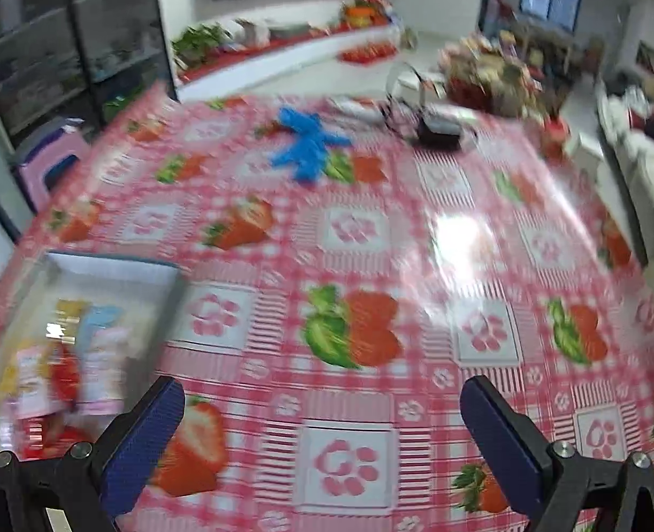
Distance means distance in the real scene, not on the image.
pixel column 586, row 422 ↔ pixel column 253, row 371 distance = 31 centimetres
camera depth of pixel column 139, row 114 = 49 centimetres
depth of pixel column 343, row 260 = 33 centimetres
the pink stool seen at column 54, row 161 z-depth = 82 centimetres
the shallow grey tray seen at column 169, row 276 or the strawberry tablecloth seen at column 356, row 252 nearer camera = the shallow grey tray
pixel column 171, row 499/pixel column 586, row 422 farther from lens = pixel column 586, row 422
